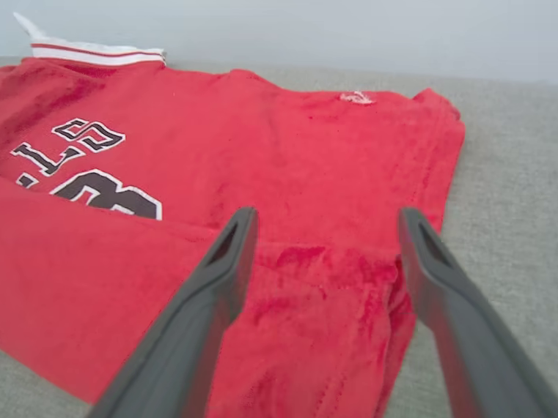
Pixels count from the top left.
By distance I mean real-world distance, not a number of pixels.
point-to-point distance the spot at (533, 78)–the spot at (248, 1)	14.0 inches
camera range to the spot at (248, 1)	17.5 inches
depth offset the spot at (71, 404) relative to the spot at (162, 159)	-3.4 inches
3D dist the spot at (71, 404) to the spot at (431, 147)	8.3 inches
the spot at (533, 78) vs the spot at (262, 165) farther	the spot at (533, 78)
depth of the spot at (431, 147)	7.8 inches
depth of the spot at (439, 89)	10.4 inches
